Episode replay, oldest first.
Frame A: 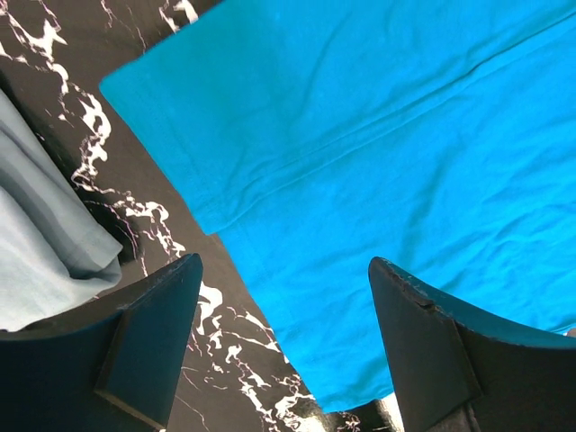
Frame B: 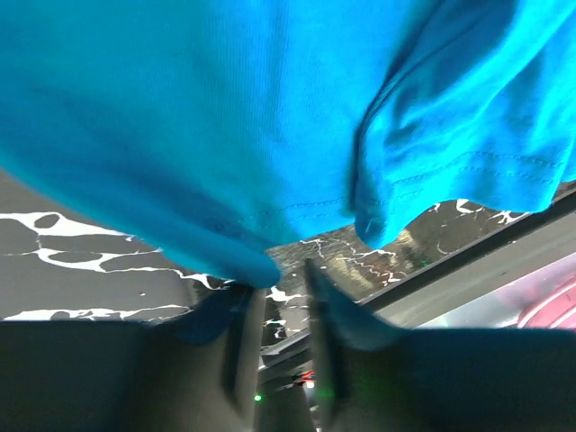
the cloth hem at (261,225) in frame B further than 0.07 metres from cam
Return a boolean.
true

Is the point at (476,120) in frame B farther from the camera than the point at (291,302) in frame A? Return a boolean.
false

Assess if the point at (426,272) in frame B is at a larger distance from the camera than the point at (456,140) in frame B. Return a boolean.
true

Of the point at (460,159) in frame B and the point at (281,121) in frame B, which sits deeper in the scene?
point at (460,159) in frame B

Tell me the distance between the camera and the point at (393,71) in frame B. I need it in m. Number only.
0.086

